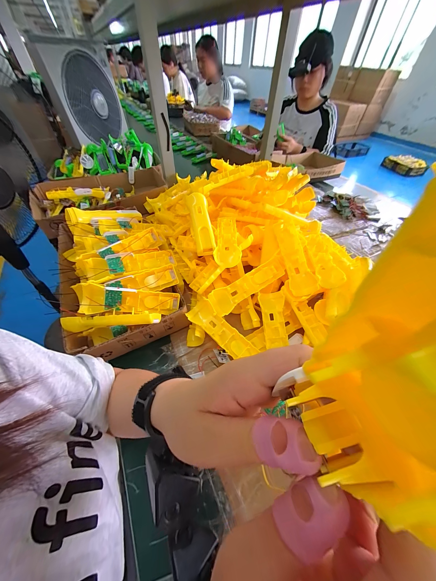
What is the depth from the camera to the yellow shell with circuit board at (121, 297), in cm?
35.9
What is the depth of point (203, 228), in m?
0.42
